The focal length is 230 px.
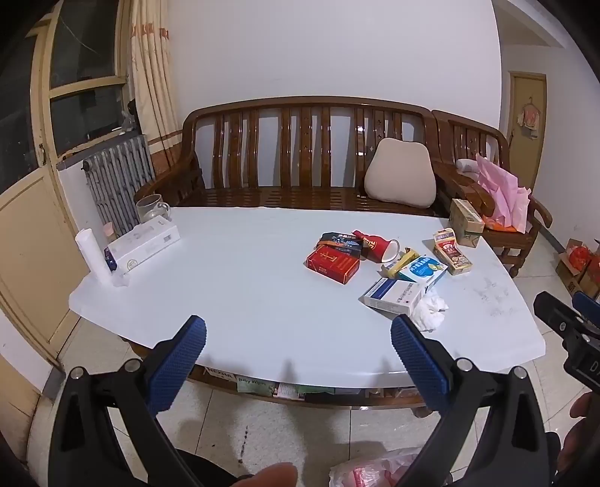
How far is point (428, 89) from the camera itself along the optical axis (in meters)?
1.045

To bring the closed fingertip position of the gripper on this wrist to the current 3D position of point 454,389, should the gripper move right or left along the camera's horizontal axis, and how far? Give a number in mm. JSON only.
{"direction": "right", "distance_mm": 52}

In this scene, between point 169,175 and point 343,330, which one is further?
point 169,175

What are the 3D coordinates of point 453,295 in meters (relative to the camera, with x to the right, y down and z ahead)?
(0.294, 0.081, 0.358)

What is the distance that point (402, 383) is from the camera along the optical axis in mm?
251

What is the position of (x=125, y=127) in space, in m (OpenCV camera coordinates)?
(-1.171, -0.847, 1.055)

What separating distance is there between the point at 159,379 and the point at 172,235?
1.787 feet

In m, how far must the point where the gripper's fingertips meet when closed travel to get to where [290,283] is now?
0.283

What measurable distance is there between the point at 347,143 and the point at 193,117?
106.2 cm

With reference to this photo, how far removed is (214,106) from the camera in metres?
1.267

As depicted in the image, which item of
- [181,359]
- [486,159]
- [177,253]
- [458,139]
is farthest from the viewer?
[458,139]

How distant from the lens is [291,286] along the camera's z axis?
1.334ft

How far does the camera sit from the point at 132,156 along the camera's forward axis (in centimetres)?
97.7

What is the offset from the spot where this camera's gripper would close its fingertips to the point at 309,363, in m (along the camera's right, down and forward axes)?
(0.015, 0.117, 0.156)

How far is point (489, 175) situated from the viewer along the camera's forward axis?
2.896 feet

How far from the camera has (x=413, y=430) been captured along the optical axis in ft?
1.724

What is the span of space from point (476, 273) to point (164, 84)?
1813 millimetres

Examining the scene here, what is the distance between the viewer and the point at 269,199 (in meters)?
1.281

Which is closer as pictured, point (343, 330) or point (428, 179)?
point (343, 330)

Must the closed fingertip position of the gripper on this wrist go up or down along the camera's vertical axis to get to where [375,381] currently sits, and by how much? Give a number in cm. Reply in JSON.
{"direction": "down", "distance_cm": 13.7}

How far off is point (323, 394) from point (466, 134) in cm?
172.8

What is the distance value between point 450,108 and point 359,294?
156.9cm

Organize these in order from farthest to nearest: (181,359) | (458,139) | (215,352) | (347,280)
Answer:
1. (458,139)
2. (347,280)
3. (215,352)
4. (181,359)

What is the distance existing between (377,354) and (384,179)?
108.1 centimetres

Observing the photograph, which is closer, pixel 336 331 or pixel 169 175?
pixel 336 331

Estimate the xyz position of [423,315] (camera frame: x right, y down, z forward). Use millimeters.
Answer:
(193, 98, 306)

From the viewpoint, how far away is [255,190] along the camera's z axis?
4.622 ft
